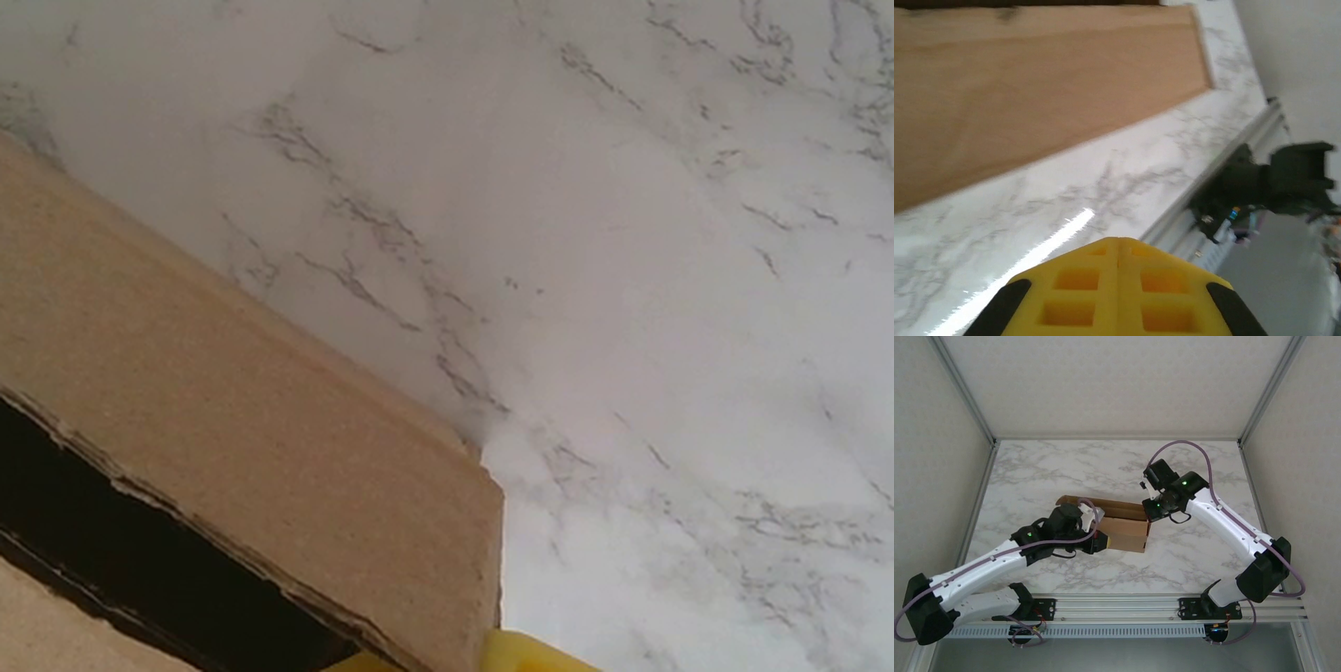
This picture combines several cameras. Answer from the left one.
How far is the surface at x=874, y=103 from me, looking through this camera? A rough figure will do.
~25 cm
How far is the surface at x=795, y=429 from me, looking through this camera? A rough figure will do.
~26 cm
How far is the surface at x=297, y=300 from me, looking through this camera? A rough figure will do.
~27 cm
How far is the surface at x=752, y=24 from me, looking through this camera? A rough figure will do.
~25 cm
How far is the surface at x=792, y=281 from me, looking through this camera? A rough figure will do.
~25 cm
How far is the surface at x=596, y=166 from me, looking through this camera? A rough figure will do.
~26 cm
